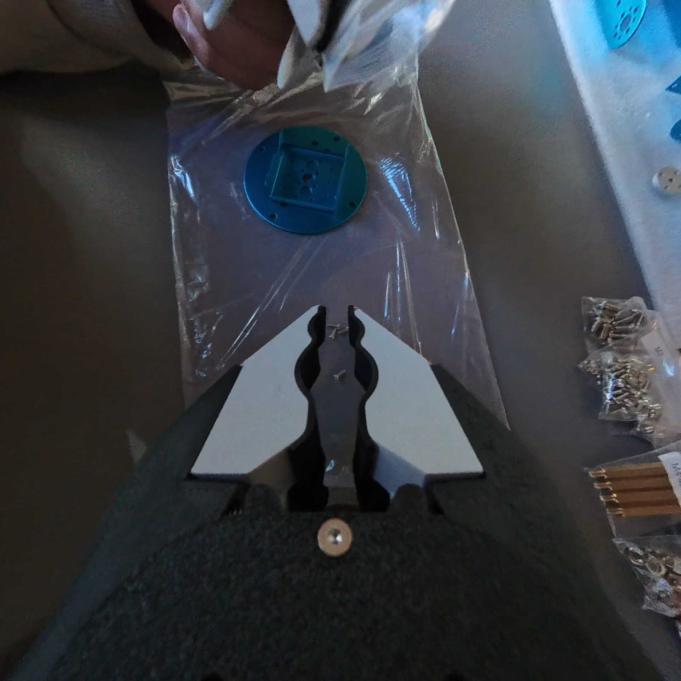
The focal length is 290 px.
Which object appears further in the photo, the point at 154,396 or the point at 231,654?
the point at 154,396

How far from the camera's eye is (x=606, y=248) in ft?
0.613

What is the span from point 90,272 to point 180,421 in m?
0.155

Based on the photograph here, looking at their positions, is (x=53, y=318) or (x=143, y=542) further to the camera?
(x=53, y=318)

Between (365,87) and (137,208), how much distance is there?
0.583 ft

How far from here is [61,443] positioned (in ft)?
0.492

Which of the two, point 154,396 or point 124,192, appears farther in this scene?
point 124,192

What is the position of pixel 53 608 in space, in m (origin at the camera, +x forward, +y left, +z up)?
(0.135, 0.136, -0.127)

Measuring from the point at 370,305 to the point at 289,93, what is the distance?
16.5cm

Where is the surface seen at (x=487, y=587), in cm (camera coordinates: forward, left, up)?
(4.4, -2.2, -3.8)

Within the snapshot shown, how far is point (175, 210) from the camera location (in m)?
0.180

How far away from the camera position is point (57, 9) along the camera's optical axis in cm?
16.0

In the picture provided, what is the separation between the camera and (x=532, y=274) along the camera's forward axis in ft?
0.594

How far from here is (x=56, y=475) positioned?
147 mm

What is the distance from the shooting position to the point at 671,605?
0.452ft

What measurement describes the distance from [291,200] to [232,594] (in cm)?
18.7

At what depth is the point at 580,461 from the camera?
0.522 ft

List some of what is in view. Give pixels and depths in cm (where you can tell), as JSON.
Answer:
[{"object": "blue round plate", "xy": [305, 184], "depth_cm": 18.6}, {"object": "clear plastic sheet", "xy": [228, 265]}]
